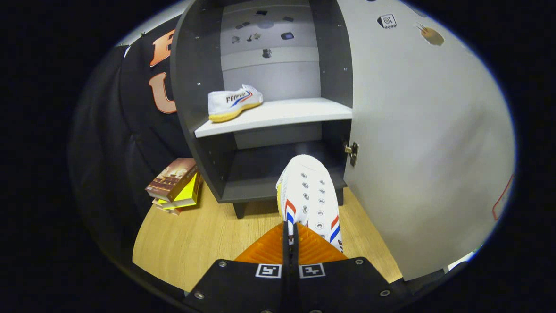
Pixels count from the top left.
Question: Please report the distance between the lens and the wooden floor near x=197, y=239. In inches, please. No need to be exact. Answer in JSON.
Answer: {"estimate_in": 14}

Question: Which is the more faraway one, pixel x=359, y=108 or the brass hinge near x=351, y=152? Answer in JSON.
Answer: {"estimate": "brass hinge near x=351, y=152"}

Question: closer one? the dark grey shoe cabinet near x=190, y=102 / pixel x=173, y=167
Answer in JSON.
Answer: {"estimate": "dark grey shoe cabinet near x=190, y=102"}

